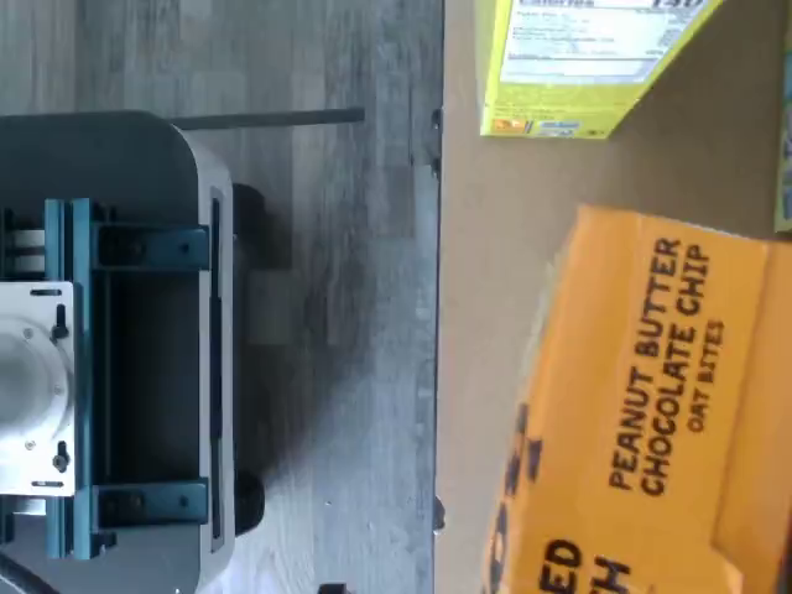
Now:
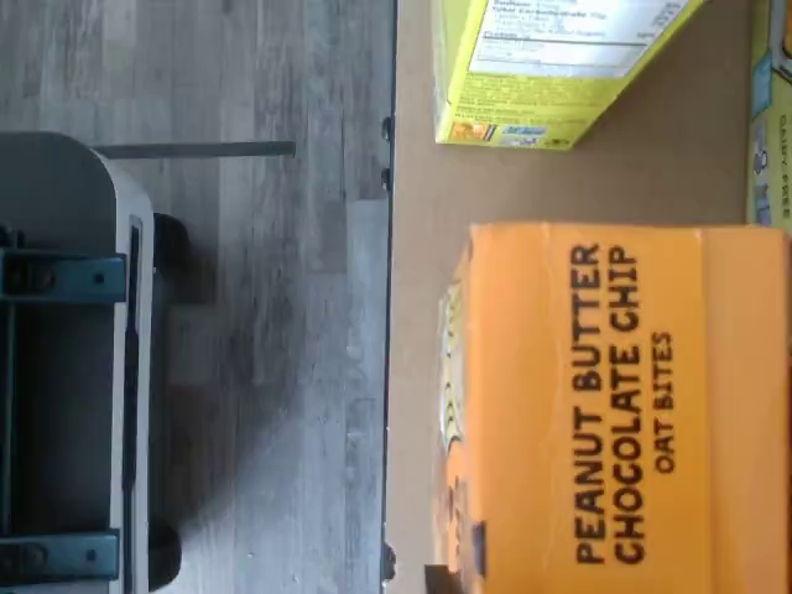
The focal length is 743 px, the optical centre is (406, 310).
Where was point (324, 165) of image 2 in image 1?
[393, 130]
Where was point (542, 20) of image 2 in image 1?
[558, 44]
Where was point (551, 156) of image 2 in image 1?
[589, 144]
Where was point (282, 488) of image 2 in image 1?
[356, 442]
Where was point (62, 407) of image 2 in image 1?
[154, 367]
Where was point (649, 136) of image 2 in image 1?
[683, 124]
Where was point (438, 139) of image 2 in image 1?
[482, 132]
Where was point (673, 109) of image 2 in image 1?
[707, 97]
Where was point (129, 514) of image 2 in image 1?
[216, 464]
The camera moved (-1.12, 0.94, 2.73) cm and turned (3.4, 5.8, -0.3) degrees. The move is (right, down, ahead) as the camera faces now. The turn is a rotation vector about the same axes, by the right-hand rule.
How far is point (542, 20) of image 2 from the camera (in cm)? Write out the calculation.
Same point in image 1: (558, 44)
Lens distortion: small
With the camera's turn undone = (558, 44) rotated by (-3.4, -5.8, 0.3) degrees = (480, 97)
Parallax in y = 97 - 20 = 77 px
Pixels from centre = 97 - 310 = -213 px
Depth = (focal length * move down - pixels from centre * move ahead) / parallax = (743 * 0.94 - (-213) * 2.73) / 77 = (698.42 - (-581.49)) / 77 = 1279.91 / 77 = 16.6 cm
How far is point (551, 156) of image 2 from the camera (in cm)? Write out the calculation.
Same point in image 1: (589, 144)
Lens distortion: small
With the camera's turn undone = (589, 144) rotated by (-3.4, -5.8, 0.3) degrees = (510, 193)
Parallax in x = 510 - 551 = -41 px
Pixels from centre = 510 - 406 = 104 px
Depth = (focal length * move right - pixels from centre * move ahead) / parallax = (743 * (-1.12) - 104 * 2.73) / (-41) = (-832.16 - 283.92) / (-41) = -1116.08 / (-41) = 27.2 cm
